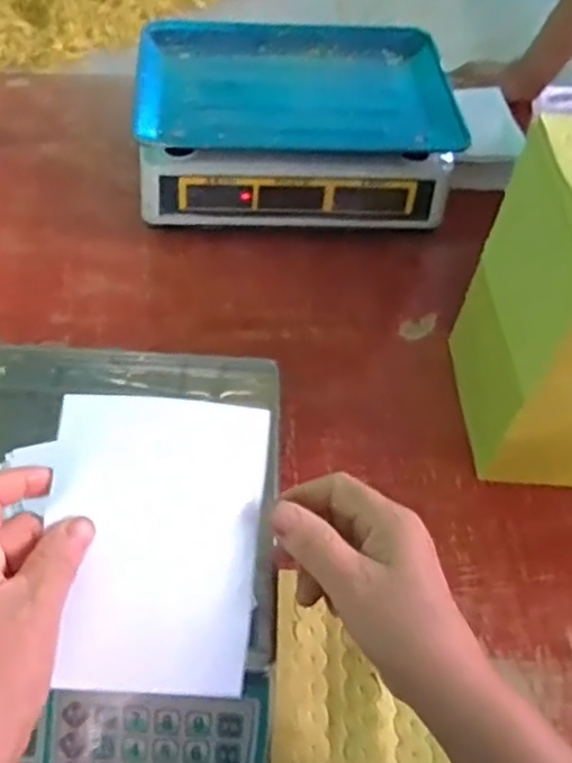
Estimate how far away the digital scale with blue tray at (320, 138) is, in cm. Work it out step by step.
Edges: (132, 125), (467, 128)
Actual span ≈ 37.7 cm
Span in pixels = √((467 − 132)² + (128 − 125)²) = 335 px
Focal length ≈ 680 px
Depth = focal length × actual span ÷ span in pixels = 680 × 37.7 ÷ 335 = 76.5 cm
